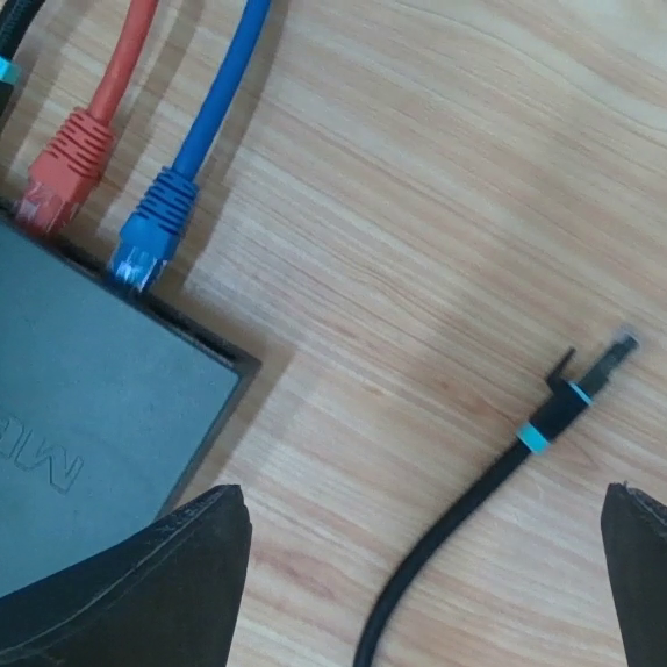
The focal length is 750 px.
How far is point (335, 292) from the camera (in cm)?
21.7
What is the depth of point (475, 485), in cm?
22.3
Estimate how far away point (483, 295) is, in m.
0.217
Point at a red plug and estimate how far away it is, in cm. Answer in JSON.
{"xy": [67, 170], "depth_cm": 19.4}
